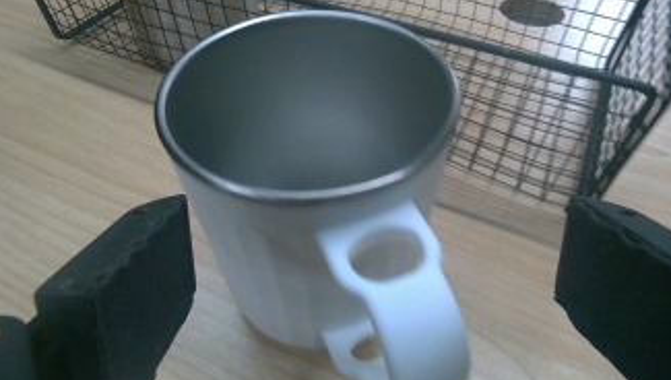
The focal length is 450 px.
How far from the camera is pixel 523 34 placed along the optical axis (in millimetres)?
325

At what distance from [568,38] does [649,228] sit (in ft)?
0.998

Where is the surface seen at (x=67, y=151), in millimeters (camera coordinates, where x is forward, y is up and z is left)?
(259, 22, 156)

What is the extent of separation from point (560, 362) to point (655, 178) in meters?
0.127

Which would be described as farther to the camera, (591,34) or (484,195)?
(591,34)

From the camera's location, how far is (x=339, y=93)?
17.0 centimetres

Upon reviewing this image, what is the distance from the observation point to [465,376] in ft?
0.335

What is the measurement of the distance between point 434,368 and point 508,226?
0.461 feet

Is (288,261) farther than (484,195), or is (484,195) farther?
(484,195)

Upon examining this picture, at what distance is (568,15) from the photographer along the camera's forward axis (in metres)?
0.349

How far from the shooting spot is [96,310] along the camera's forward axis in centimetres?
6.0

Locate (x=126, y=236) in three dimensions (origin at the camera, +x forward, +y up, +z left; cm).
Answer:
(7.3, -0.8, 3.4)

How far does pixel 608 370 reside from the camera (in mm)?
174

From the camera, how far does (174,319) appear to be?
0.275ft

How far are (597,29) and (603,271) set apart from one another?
0.326 meters

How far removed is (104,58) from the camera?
1.050ft

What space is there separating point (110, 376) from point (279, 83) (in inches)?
4.88

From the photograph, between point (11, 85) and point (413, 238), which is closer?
point (413, 238)

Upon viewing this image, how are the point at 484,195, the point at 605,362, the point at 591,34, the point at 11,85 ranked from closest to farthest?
the point at 605,362, the point at 484,195, the point at 11,85, the point at 591,34

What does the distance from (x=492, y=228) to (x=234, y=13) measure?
0.681ft

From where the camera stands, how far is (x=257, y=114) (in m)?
0.169

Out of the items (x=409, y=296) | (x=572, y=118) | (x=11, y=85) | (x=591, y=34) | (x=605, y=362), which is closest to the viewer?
(x=409, y=296)

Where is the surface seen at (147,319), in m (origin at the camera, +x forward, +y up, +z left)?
(0.073, -0.021, 0.031)
